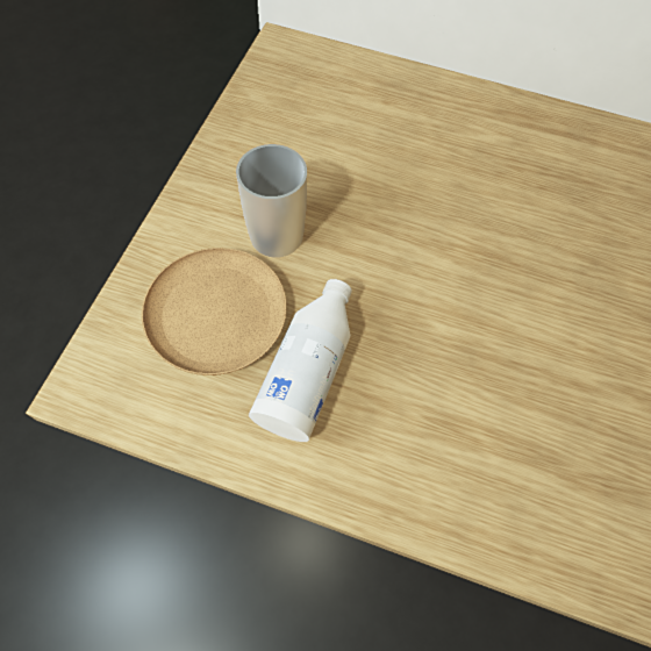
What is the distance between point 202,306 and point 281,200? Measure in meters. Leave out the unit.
0.156
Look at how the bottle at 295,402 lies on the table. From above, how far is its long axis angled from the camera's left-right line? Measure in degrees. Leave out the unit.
69
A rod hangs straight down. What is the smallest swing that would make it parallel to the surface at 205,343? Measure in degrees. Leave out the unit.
90
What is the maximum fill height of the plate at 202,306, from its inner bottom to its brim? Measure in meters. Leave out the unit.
0.015
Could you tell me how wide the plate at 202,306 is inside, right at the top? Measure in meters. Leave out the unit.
0.156
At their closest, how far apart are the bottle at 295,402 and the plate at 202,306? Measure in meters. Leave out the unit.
0.011
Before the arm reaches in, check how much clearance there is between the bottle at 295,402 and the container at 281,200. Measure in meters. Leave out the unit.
0.070
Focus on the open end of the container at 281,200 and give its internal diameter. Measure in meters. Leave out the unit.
0.068
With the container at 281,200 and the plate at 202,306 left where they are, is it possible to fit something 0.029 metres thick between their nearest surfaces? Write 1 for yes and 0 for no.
0
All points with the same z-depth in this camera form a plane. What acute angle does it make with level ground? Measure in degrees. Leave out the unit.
26
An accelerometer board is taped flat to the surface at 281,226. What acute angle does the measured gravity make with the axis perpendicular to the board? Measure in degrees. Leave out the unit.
89
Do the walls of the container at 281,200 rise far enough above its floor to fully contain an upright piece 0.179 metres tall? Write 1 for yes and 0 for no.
0
